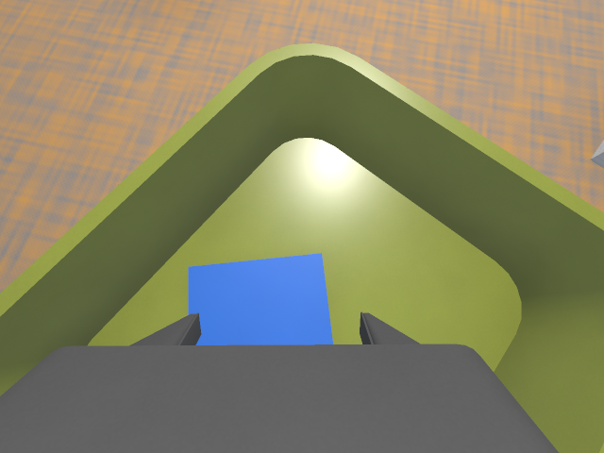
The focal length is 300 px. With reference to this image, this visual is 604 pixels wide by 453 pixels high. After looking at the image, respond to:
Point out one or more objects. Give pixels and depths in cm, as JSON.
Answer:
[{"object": "tile", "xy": [261, 302], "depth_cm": 15.6}, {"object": "bin", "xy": [374, 222], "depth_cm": 17.1}]

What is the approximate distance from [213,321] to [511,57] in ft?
0.843

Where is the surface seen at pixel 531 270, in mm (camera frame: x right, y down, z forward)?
(112, 21, 147)

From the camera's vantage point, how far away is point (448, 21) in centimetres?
21.8

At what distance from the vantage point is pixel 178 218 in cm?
14.6

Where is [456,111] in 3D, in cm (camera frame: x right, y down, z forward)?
(10.0, -7.4, 19.6)

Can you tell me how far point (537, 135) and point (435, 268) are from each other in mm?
114

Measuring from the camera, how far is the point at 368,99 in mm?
134

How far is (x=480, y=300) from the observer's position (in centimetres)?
15.9

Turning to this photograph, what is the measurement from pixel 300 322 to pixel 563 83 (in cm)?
23.3

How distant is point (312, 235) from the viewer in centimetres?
16.9

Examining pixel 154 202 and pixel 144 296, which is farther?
pixel 144 296

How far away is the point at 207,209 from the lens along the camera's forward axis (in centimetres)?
16.4

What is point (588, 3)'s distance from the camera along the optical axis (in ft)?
0.733

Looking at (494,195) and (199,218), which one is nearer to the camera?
(494,195)

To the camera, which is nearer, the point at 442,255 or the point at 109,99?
the point at 442,255

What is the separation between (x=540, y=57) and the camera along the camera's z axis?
0.209 meters

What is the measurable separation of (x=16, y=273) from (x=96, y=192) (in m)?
0.059
